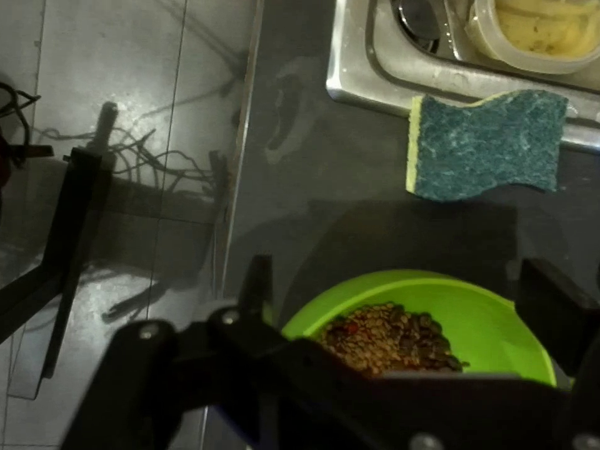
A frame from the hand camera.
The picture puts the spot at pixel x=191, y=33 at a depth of one hundred nine centimetres.
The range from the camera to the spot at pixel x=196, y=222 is one hundred fifteen centimetres.
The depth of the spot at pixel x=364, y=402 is eight centimetres.
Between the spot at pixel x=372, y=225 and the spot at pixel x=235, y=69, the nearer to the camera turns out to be the spot at pixel x=372, y=225.
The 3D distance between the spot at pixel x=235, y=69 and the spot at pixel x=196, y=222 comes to thirty-nine centimetres.
